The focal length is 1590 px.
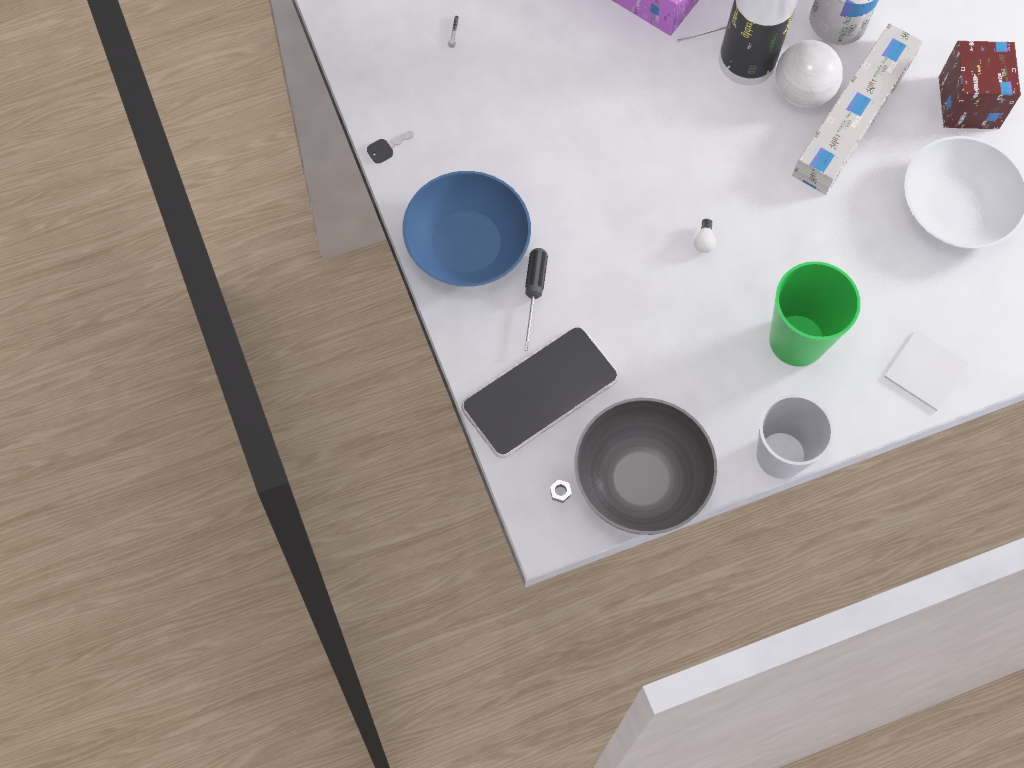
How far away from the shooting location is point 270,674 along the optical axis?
2428mm

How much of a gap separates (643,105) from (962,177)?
0.36 meters

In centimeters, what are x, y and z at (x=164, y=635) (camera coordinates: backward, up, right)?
(-244.4, -38.7, -53.5)

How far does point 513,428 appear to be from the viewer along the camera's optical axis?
161.4 centimetres

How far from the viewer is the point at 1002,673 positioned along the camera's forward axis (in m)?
2.35

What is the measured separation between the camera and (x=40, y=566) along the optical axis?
2477mm

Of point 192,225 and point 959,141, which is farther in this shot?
point 959,141

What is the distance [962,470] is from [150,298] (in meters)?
1.36

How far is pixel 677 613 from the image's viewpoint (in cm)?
247.8

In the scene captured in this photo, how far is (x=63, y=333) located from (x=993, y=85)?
1.57 meters

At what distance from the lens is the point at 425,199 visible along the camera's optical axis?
1.68 meters

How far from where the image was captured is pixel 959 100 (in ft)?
5.59

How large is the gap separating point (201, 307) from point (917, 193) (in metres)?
0.95

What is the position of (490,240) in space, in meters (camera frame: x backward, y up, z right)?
(-1.692, 0.153, -0.023)

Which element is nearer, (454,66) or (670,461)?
(670,461)

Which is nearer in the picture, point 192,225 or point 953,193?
point 192,225

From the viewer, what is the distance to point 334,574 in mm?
2485

